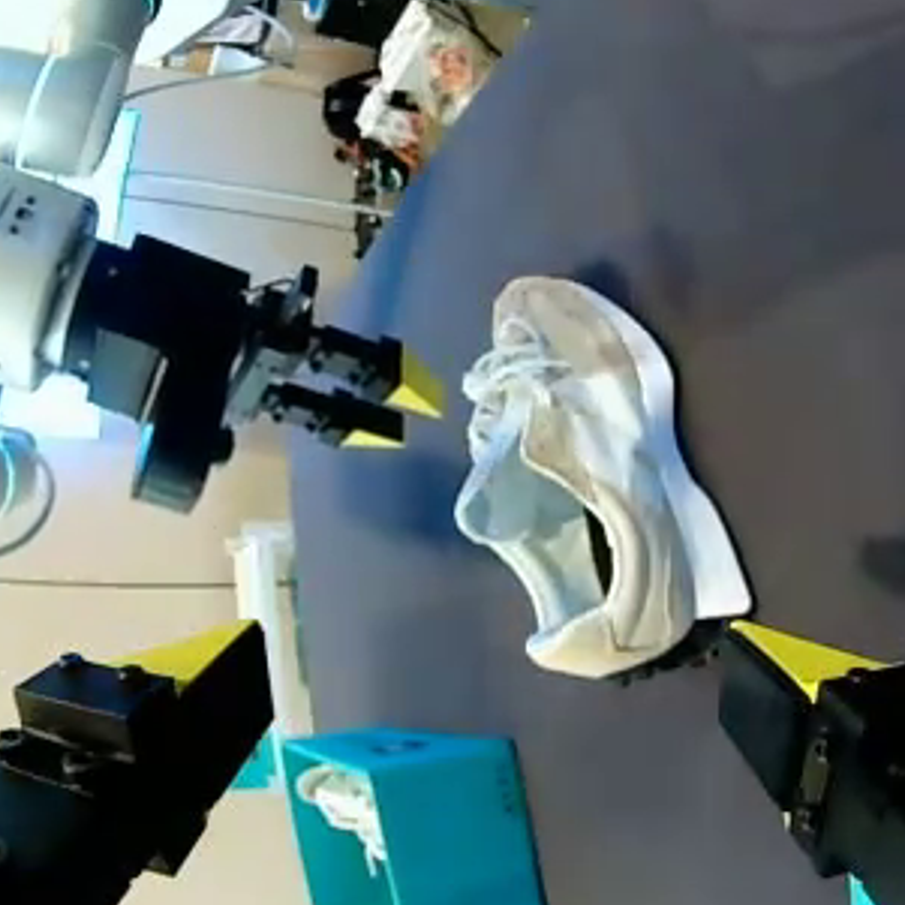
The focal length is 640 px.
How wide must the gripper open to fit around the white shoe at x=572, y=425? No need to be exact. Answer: roughly 5 in
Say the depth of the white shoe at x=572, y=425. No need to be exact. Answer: Depth: 14 in.
